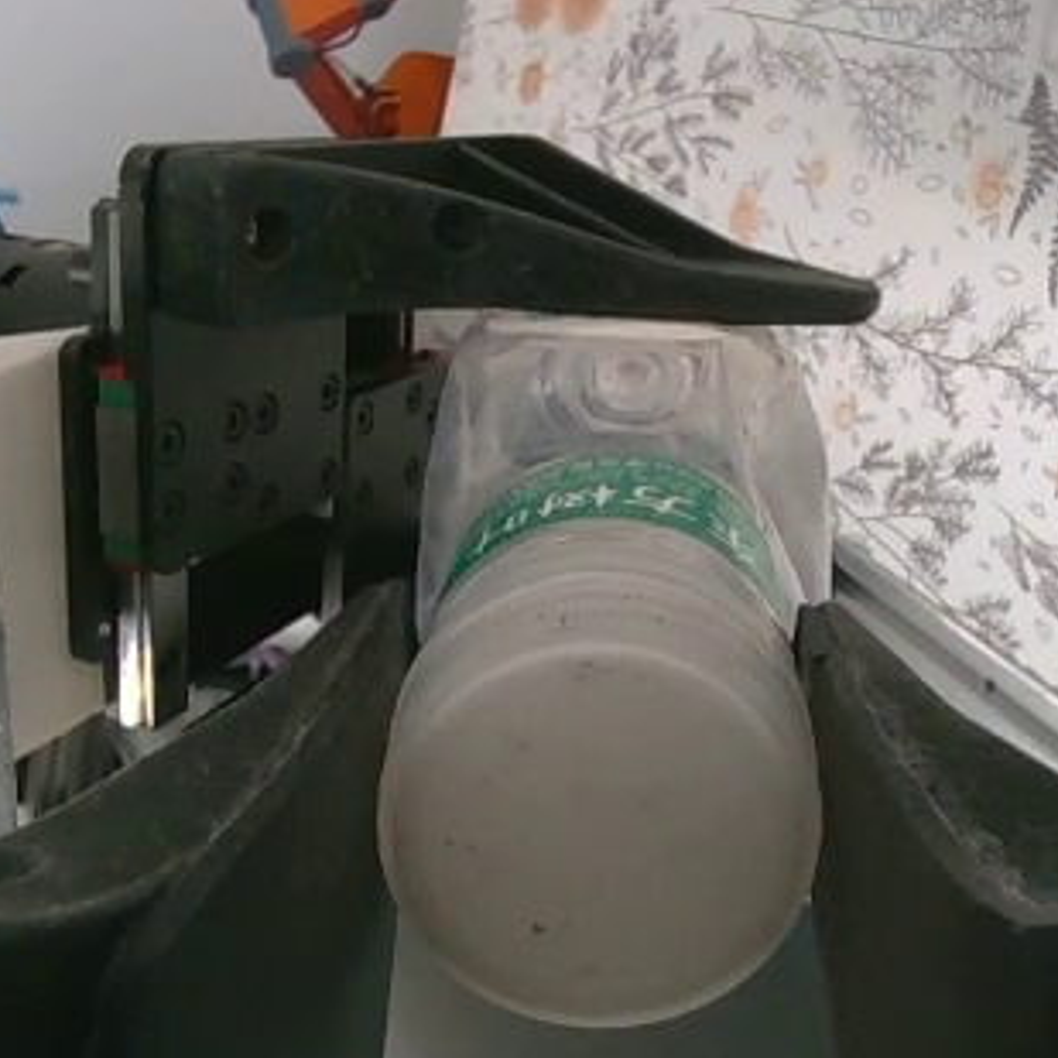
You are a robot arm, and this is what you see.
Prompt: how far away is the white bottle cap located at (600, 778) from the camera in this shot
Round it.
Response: The white bottle cap located at (600, 778) sits about 0.12 metres away.

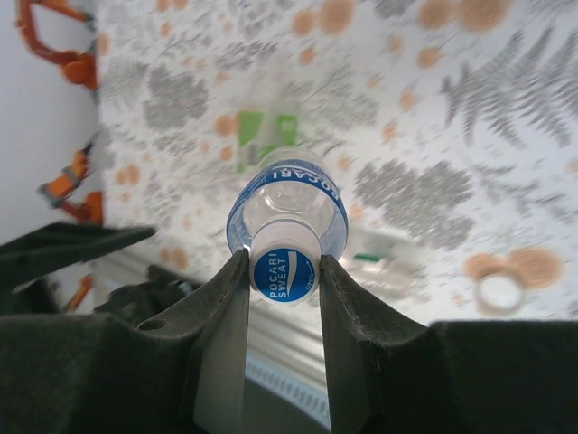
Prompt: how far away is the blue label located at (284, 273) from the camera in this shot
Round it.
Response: The blue label located at (284, 273) sits about 0.14 metres away.

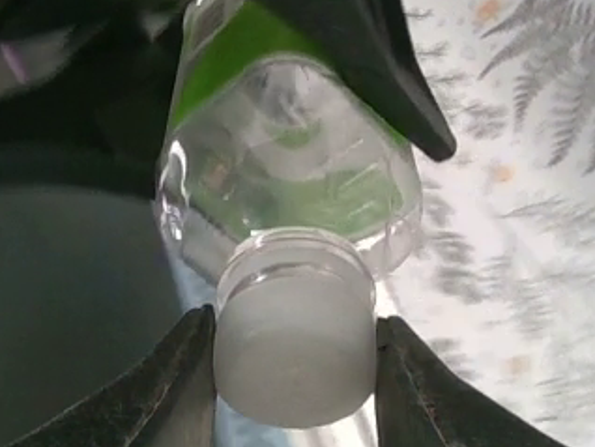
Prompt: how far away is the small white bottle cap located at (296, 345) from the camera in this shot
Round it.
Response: The small white bottle cap located at (296, 345) sits about 0.14 metres away.

